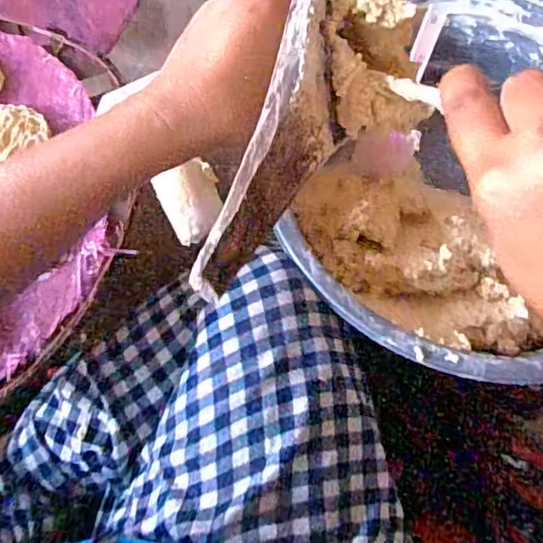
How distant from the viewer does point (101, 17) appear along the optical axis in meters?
0.810

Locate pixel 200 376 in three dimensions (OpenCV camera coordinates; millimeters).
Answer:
(-53, 71, 477)

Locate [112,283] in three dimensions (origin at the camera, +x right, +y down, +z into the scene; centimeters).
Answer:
(-13.4, 0.3, 51.6)

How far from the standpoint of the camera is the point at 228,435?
18.18 inches

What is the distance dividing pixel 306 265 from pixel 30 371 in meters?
0.222

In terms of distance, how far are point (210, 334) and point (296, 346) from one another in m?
0.067

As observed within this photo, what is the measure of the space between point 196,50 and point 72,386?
0.351 meters

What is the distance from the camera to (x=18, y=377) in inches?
17.50

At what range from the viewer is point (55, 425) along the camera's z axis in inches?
21.25

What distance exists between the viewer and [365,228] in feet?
1.772

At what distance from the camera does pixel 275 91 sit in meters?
0.222

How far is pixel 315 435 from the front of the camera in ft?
1.534

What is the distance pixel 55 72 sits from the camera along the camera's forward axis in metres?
0.521

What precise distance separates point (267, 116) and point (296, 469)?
1.014ft

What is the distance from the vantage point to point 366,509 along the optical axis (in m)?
0.468

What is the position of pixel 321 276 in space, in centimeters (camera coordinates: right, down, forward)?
(4.3, -0.2, 49.9)
